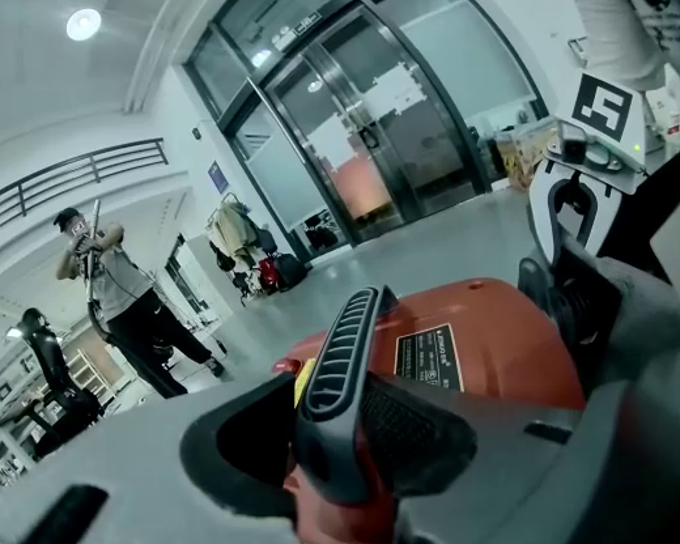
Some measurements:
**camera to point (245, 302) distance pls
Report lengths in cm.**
330.9 centimetres

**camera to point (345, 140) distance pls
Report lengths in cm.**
202.4 centimetres

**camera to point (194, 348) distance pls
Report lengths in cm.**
116.8 centimetres

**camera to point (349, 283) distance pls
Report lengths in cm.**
160.0 centimetres

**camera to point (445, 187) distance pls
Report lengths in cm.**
193.4 centimetres

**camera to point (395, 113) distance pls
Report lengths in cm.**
171.1 centimetres

